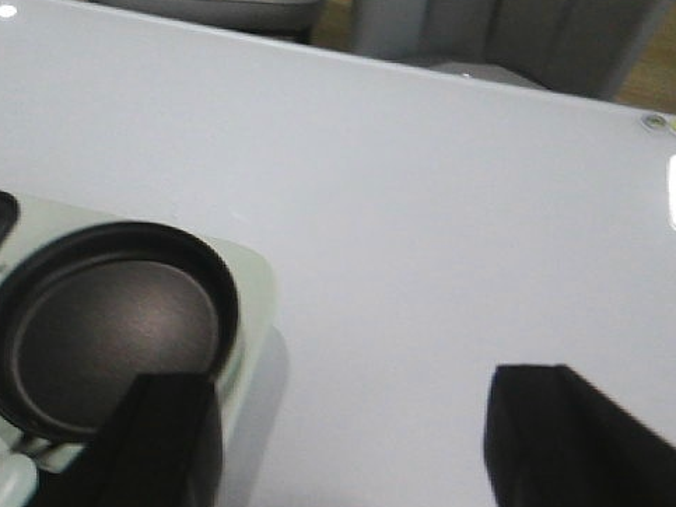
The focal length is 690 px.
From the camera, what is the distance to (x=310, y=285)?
0.566m

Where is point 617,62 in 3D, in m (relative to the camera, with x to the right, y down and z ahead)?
(0.415, -0.283, 1.021)

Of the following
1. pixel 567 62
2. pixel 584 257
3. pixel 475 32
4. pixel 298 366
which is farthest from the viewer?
pixel 475 32

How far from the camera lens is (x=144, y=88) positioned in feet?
2.242

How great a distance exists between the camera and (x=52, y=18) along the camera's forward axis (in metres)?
0.736

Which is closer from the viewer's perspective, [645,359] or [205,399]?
[205,399]

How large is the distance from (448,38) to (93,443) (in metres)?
1.182

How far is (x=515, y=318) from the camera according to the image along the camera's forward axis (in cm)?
56.2

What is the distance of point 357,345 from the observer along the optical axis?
0.538 metres

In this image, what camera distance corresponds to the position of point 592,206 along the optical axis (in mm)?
635

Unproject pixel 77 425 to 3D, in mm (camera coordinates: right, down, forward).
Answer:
(-158, 104, 425)

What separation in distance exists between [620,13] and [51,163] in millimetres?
798

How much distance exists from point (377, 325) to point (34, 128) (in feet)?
1.216

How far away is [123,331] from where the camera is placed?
0.468m

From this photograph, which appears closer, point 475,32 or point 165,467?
point 165,467

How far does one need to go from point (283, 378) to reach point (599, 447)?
44.2cm

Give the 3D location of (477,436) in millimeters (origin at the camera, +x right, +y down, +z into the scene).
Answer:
(100, 131, 501)

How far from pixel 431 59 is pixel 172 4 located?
486mm

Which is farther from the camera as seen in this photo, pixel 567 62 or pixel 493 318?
pixel 567 62

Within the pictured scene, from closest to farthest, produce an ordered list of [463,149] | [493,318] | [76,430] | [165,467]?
[165,467] → [76,430] → [493,318] → [463,149]

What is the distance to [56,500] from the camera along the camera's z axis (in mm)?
86

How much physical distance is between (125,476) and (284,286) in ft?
1.549

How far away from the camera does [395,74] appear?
72.0cm
